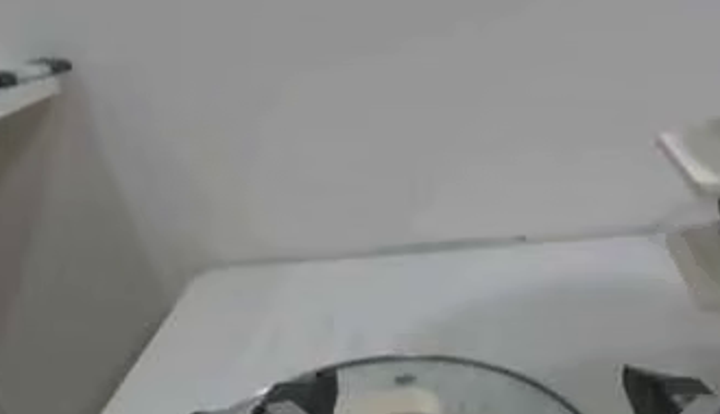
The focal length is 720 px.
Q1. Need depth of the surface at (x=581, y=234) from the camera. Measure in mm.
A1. I'd say 711 mm.

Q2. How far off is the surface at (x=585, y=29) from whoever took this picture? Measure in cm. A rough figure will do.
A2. The camera is 63 cm from the surface at (x=585, y=29).

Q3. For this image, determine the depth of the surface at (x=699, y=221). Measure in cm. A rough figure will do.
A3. That's 69 cm.

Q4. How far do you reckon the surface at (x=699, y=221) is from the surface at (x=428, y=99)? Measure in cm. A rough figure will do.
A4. Estimated: 30 cm.

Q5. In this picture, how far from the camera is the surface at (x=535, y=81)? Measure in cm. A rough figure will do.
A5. It's roughly 66 cm from the lens.

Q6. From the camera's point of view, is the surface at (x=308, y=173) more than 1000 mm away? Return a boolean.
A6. False

